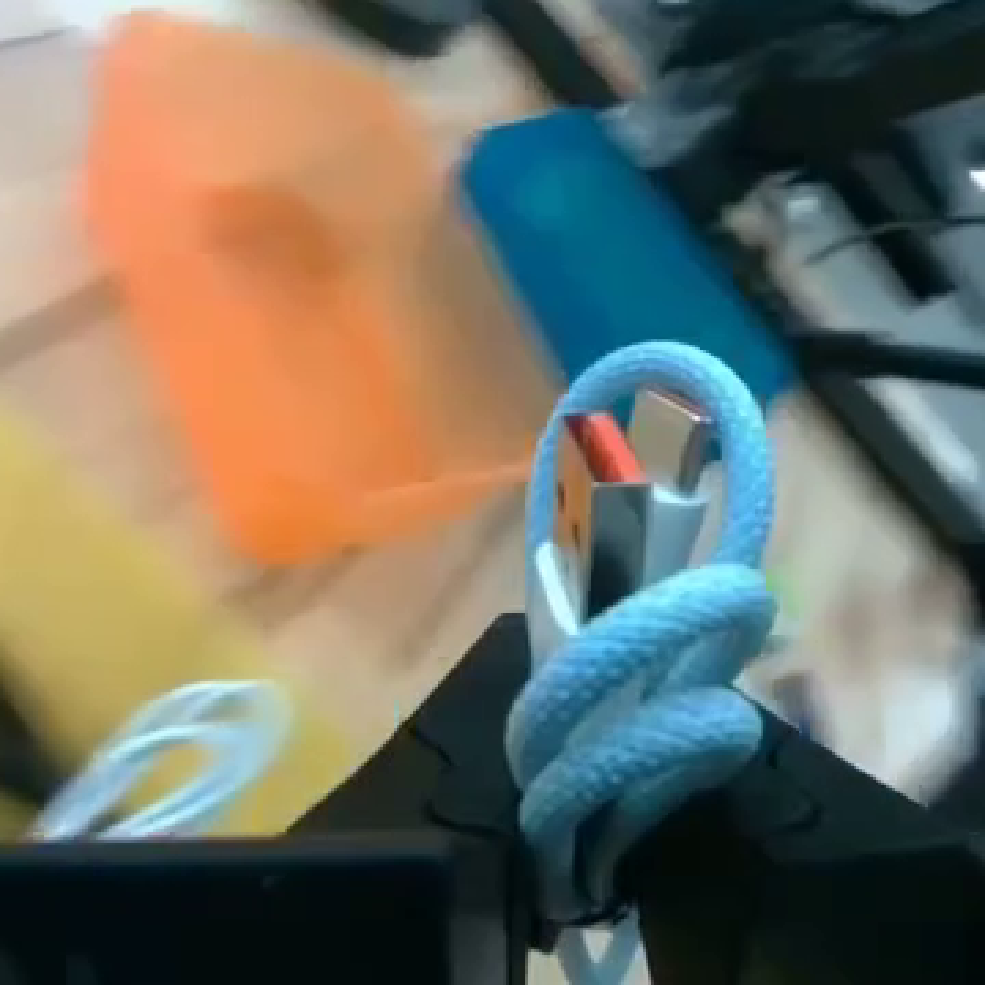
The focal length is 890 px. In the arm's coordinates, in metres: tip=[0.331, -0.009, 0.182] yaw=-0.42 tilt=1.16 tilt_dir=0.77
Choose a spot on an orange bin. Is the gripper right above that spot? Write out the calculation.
Orange bin: pixel (337, 357)
Spot straight below the gripper: (61, 921)
Offset right in the picture ≈ 0.044 m
Offset up in the picture ≈ 0.223 m
Picture right, in the arm's axes = (cos(yaw), sin(yaw)) = (cos(-0.42), sin(-0.42)) = (0.913, -0.408)
Picture up, in the arm's axes = (-sin(yaw), cos(yaw)) = (0.408, 0.913)
Move = offset right × picture right + offset up × picture up = 0.044 × (0.913, -0.408) + 0.223 × (0.408, 0.913) = (0.131, 0.186) m
New position = tip + move = (0.331, -0.009) + (0.131, 0.186) = (0.462, 0.177) m
Length of the move = √(0.131² + 0.186²) = 0.228 m
Lined up (within 0.02 m)? 0.228 ≥ 0.02, so no
